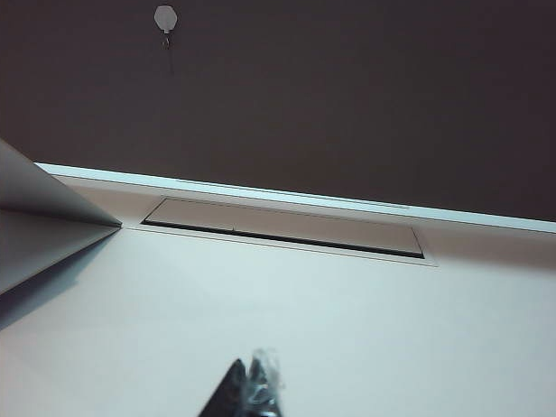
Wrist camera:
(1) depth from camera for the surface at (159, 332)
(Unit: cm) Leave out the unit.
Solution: 35.9
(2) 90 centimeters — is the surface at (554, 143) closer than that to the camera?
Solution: Yes.
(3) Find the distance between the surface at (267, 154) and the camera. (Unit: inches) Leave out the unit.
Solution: 24.4
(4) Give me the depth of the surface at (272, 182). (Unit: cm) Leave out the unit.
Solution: 63.6
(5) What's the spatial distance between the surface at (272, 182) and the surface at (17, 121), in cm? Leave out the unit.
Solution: 40.2
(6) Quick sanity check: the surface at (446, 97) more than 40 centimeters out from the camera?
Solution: Yes.
